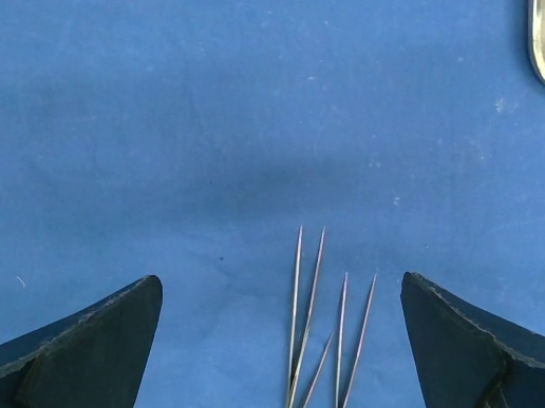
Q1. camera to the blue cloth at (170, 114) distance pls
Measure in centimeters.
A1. About 20.6 centimeters

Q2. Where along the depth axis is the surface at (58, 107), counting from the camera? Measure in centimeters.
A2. About 20.3 centimeters

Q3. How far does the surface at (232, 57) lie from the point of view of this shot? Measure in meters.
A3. About 0.202 meters

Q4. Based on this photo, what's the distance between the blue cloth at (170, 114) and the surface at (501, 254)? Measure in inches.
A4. About 8.0 inches

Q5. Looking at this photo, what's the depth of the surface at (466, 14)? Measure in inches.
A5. About 7.9 inches

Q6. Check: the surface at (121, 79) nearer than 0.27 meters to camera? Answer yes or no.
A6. Yes

